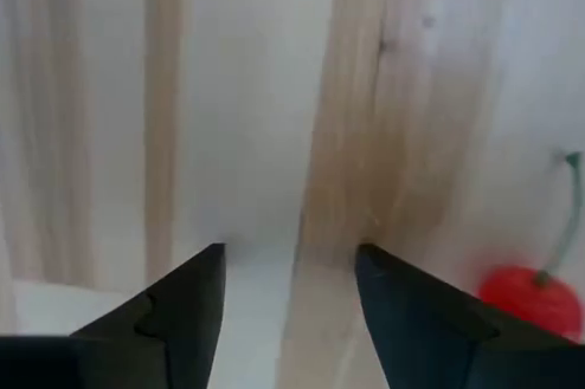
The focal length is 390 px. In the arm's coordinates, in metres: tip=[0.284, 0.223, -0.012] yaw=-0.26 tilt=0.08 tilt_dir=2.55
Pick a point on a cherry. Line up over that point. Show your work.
Cherry: pixel (532, 299)
Spot straight below the gripper: (294, 258)
Gap right in the image ~ 0.062 m
Gap up in the image ~ -0.005 m
Image right, in the arm's axes = (cos(yaw), sin(yaw)) = (cos(-0.26), sin(-0.26)) = (0.966, -0.257)
Image up, in the arm's axes = (-sin(yaw), cos(yaw)) = (0.257, 0.966)
Move = gap right * image right + gap up * image up = 0.062 * (0.966, -0.257) + (-0.005) * (0.257, 0.966) = (0.059, -0.021) m
Goal = tip + move = (0.284, 0.223) + (0.059, -0.021) = (0.343, 0.202) m
Length of the move = sqrt(0.059**2 + (-0.021)**2) = 0.063 m
Lined up before moving (within 0.02 m)? 0.063 >= 0.02, so no
